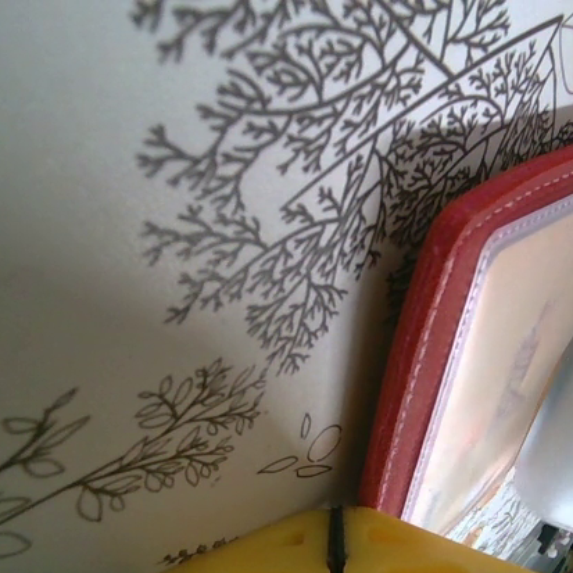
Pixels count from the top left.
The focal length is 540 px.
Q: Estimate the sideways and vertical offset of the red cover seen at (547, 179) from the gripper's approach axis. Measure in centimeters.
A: Go 2.9 cm right and 5.9 cm up.
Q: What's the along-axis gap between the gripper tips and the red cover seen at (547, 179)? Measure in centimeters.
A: About 0.7 cm.
